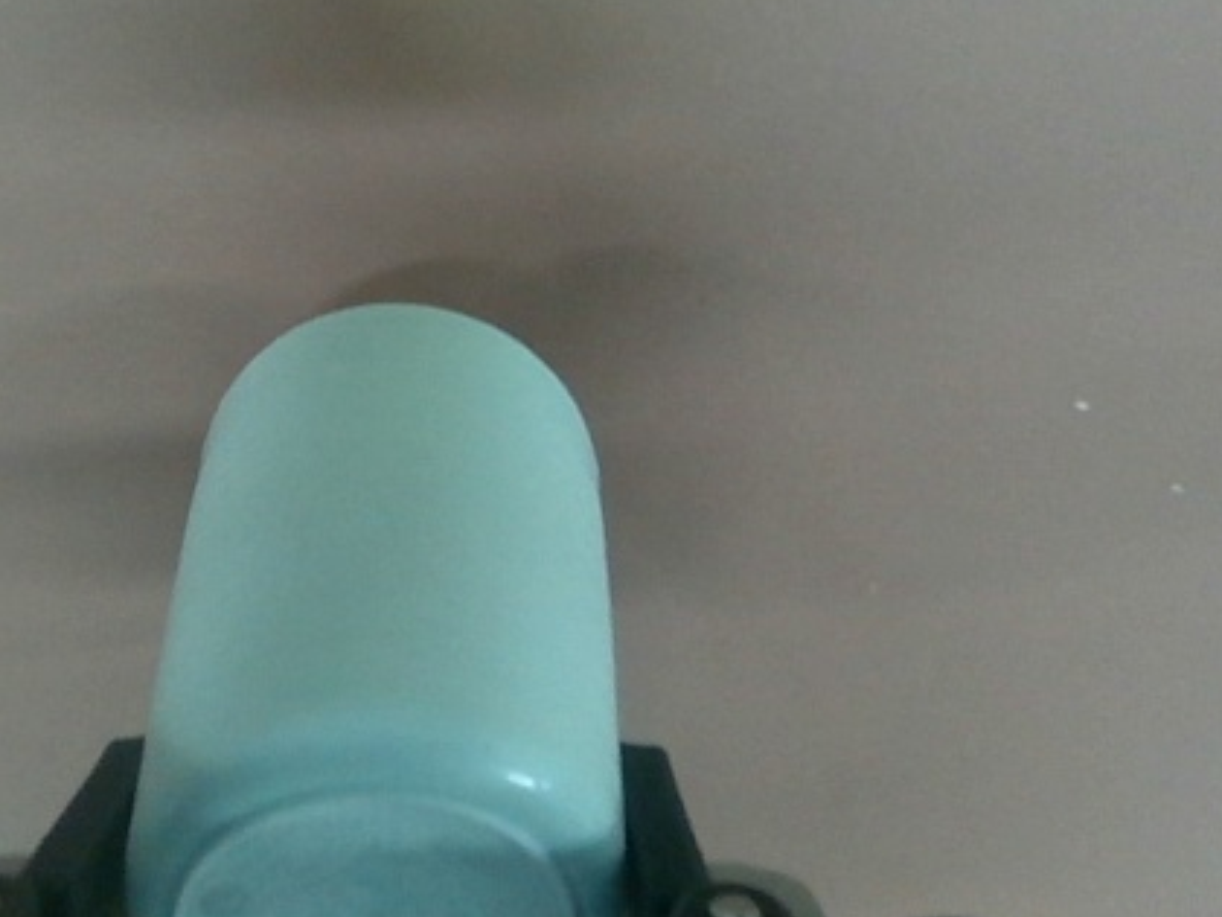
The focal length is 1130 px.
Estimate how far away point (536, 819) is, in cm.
12.1
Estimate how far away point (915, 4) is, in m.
0.196
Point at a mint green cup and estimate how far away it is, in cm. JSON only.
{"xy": [376, 851], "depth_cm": 12.2}
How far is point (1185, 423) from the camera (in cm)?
23.2
